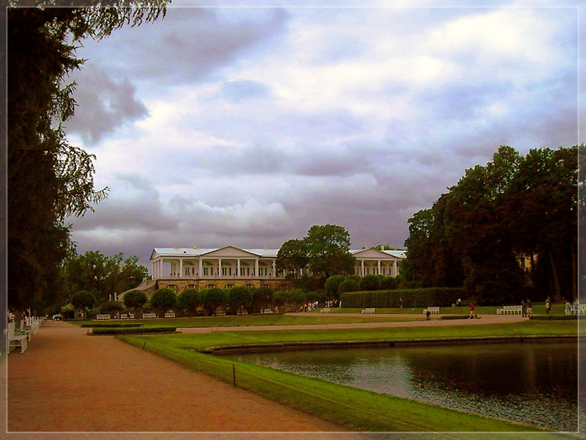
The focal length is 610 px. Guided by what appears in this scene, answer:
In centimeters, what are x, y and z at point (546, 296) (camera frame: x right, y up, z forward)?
(2234, -676, 5381)

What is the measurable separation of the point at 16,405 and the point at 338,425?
536cm

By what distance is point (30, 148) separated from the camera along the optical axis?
1016 cm

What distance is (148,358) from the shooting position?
61.4 ft

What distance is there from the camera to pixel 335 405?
31.6 ft

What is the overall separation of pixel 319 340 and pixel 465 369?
1001 centimetres

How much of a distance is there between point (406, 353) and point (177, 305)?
40130mm

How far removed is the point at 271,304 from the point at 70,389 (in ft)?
174

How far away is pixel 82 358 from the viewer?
18.4 metres

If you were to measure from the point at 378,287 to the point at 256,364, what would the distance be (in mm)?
52536

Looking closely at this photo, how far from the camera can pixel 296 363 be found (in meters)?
21.0

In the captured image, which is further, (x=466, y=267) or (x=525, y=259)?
(x=525, y=259)

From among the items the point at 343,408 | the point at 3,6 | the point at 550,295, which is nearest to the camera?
the point at 3,6

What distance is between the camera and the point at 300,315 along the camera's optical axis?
2255 inches

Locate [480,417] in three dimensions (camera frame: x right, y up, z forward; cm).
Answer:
(321, -337, 1041)

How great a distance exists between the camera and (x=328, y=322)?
1724 inches

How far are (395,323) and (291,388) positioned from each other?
26892 millimetres

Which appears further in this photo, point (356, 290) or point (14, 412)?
point (356, 290)

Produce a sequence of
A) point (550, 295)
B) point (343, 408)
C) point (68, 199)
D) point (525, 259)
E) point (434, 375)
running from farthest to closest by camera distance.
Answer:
1. point (525, 259)
2. point (550, 295)
3. point (434, 375)
4. point (68, 199)
5. point (343, 408)

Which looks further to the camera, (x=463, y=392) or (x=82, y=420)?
(x=463, y=392)

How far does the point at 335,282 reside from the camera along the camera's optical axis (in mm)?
77125

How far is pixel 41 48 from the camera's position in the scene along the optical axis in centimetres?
816

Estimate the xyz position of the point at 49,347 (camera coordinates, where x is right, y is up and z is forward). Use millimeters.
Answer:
(-9039, -4744, 22625)
